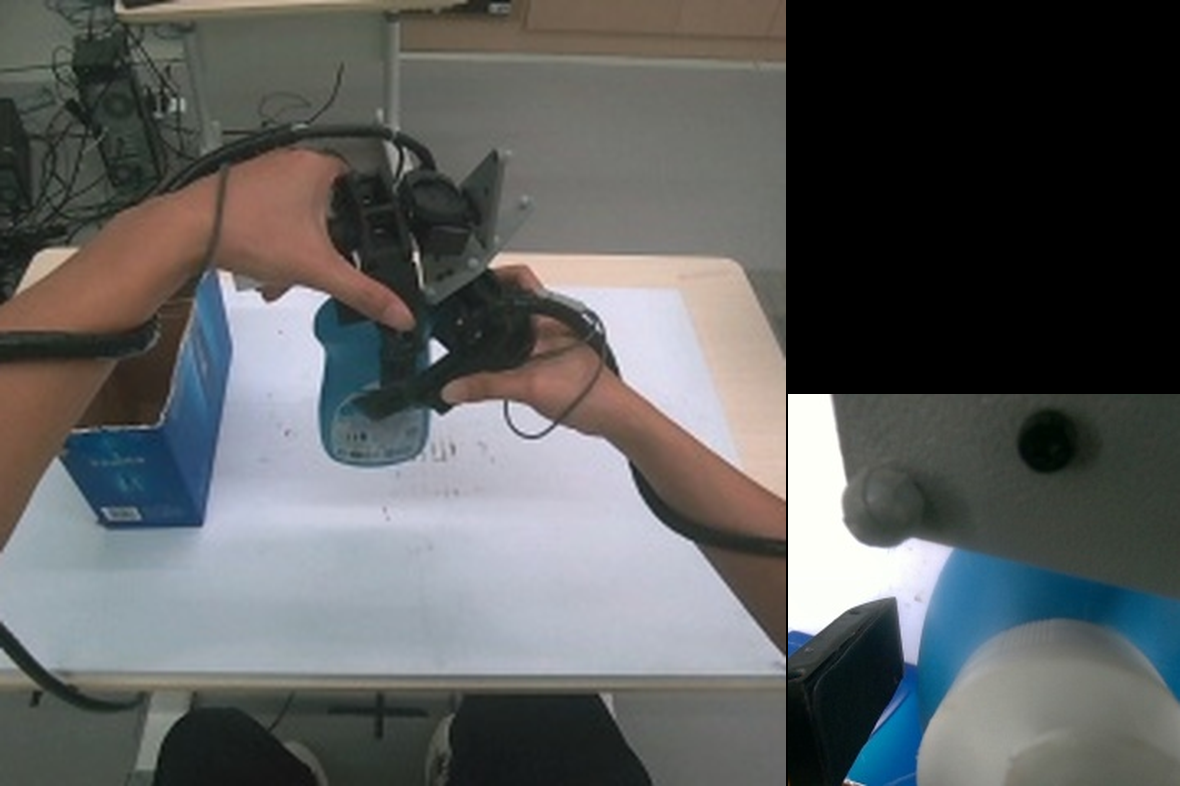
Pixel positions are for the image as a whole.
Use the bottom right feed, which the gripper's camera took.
what depth is point 911,672 at
I need it in centimeters. Just the number.
38.6
what depth is point 822,555 at
I need it in centimeters. Just the number.
38.5
what depth is point 1105,598 at
I need it in centimeters. Just the number.
6.9
